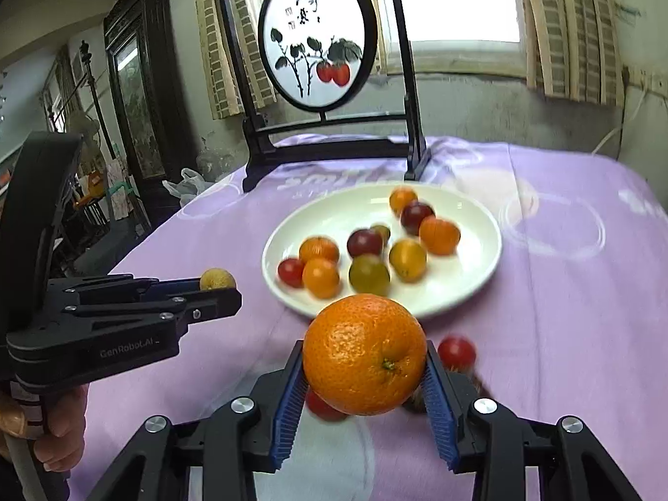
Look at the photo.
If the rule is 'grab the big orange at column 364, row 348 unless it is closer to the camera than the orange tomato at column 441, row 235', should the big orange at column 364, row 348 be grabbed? no
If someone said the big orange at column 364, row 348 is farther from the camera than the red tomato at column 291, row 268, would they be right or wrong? wrong
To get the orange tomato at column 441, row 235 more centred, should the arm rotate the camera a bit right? yes
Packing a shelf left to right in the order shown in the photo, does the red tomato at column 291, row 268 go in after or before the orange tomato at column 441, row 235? before
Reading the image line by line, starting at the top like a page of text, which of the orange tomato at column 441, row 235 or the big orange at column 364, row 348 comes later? the big orange
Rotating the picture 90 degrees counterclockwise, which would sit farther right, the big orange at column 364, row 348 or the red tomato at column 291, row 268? the big orange
